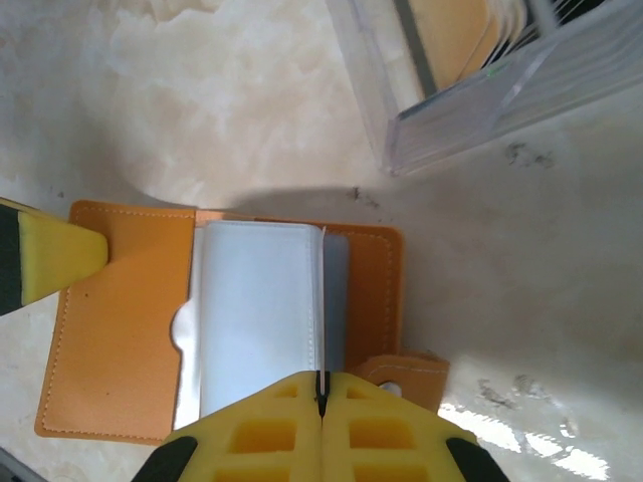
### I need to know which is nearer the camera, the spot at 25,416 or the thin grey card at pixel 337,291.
the thin grey card at pixel 337,291

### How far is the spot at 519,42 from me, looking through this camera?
roughly 7.2 centimeters

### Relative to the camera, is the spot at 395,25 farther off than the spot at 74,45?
no

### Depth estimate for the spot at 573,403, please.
roughly 11.6 centimeters

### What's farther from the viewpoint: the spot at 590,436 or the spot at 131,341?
the spot at 131,341

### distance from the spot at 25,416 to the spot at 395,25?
roughly 30.3 centimeters

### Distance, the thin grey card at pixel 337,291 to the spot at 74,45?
roughly 19.9 centimeters

